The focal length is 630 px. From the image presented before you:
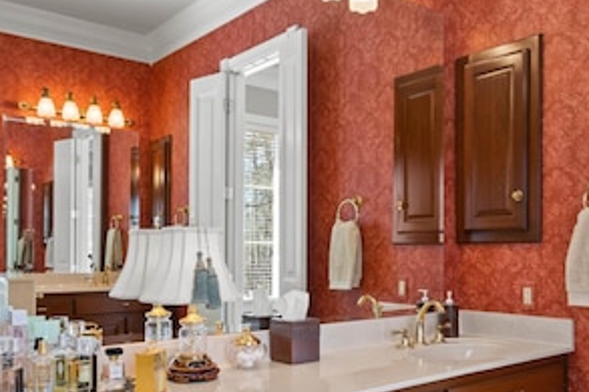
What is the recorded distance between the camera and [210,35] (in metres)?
2.26

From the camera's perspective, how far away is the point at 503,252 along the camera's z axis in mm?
2746

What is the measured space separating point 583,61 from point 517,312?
1097 millimetres

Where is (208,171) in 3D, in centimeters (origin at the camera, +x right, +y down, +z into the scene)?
(-29, -8, 224)

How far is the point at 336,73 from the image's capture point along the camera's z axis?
2653 mm

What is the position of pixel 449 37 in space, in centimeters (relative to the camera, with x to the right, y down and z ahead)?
(74, -75, 297)

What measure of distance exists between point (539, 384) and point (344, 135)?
128 cm

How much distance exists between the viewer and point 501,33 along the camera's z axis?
2.82 metres

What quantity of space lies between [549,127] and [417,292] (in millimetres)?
923

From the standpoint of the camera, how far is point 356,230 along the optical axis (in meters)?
2.65

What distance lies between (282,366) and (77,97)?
110 centimetres

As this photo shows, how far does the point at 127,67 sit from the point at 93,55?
0.11 metres

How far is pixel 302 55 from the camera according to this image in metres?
2.55

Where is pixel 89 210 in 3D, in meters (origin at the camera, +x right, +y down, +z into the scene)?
(-0.63, 0.05, 2.02)

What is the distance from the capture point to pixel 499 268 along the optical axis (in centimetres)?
276

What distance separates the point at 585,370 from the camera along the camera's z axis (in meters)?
2.40

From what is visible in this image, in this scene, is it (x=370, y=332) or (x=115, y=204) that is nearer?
(x=115, y=204)

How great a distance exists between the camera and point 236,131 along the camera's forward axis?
7.67ft

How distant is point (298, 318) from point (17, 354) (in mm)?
984

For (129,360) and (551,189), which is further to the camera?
(551,189)
